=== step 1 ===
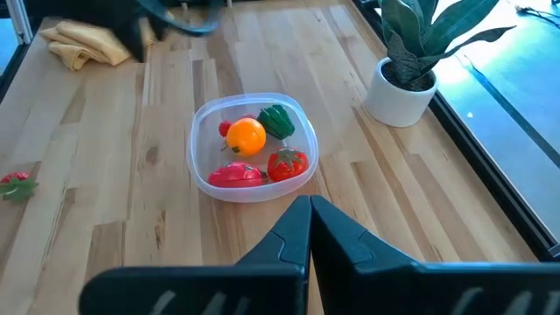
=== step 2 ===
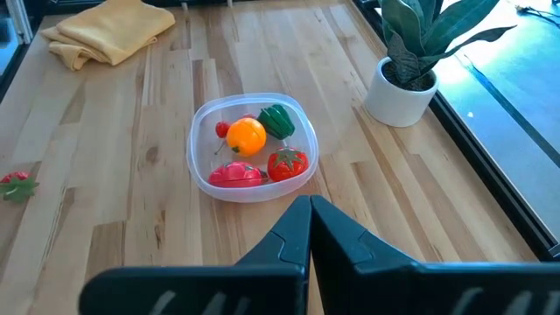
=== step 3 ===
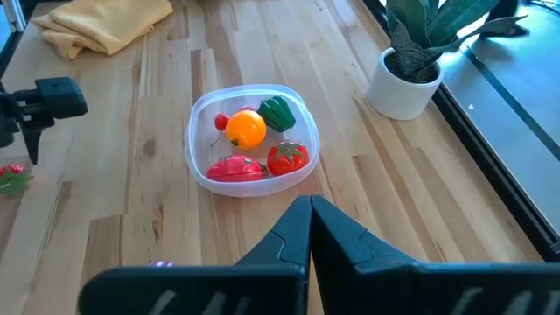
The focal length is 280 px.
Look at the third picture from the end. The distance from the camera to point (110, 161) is 416 mm.
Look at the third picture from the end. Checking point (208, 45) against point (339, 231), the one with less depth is point (339, 231).
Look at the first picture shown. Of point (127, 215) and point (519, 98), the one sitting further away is point (519, 98).
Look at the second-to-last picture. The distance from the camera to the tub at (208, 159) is 429 mm.
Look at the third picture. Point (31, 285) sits 310 mm from the camera.
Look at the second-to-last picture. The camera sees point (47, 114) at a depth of 461 mm.
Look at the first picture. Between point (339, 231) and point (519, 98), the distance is 2163 mm.
